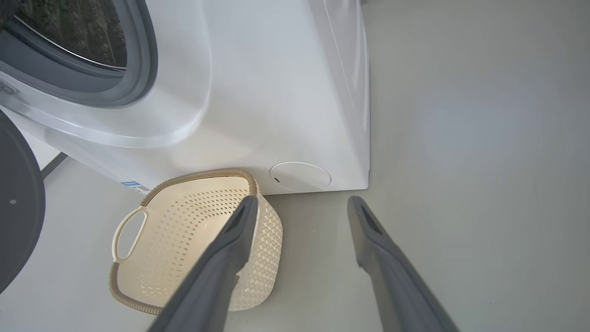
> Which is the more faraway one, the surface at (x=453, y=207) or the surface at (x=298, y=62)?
The surface at (x=453, y=207)
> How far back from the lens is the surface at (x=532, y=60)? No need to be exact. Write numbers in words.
Four hundred eighteen millimetres
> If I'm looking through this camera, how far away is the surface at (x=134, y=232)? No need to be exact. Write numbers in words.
Four hundred thirty-one millimetres
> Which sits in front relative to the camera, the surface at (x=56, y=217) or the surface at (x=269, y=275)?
The surface at (x=269, y=275)
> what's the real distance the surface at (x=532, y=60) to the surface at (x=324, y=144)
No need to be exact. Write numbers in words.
Four hundred eighty-four millimetres
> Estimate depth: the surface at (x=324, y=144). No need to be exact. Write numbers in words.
Three hundred millimetres
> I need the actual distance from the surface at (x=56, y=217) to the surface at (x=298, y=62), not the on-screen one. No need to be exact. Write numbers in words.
One thousand two hundred fifty-nine millimetres
